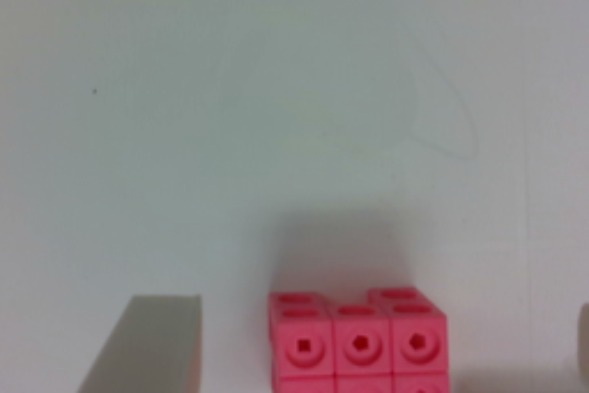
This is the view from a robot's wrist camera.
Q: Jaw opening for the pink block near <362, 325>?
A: Just about 19 millimeters.
